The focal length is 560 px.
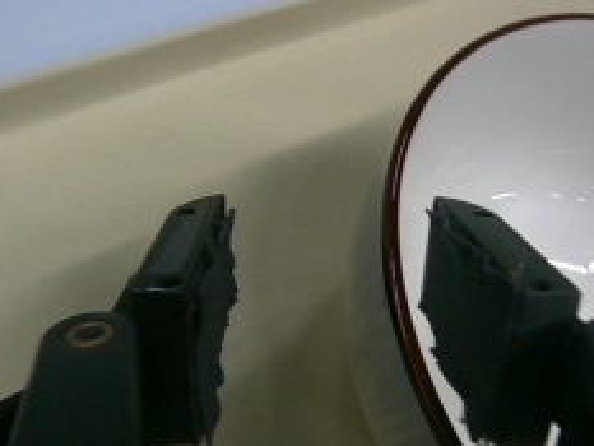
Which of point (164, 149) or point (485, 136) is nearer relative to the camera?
point (485, 136)

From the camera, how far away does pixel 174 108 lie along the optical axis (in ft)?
0.519

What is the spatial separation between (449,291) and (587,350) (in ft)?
0.069

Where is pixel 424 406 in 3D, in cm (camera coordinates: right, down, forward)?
(1.6, 2.4, 7.1)

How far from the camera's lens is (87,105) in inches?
5.90

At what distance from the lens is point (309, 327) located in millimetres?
139

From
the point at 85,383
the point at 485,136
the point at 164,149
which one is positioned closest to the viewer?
the point at 85,383

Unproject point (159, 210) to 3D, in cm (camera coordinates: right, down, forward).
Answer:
(-3.6, -0.3, 14.3)

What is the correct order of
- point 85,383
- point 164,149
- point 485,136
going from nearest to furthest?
1. point 85,383
2. point 485,136
3. point 164,149

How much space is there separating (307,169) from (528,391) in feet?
0.331

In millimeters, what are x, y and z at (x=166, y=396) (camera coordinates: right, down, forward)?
(-18, 24, 77)

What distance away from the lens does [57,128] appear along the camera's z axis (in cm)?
14.6

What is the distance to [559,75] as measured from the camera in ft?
0.382

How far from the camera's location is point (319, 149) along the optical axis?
6.47 inches

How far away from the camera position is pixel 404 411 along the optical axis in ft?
0.245

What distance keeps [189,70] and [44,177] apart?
0.172ft

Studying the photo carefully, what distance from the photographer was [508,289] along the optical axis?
0.069 m

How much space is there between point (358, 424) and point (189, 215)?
69 millimetres

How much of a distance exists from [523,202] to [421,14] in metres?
0.094

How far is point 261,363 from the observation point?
0.132 m

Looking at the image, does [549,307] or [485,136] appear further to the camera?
[485,136]

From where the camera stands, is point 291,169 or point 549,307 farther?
point 291,169

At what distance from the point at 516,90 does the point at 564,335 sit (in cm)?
6.5
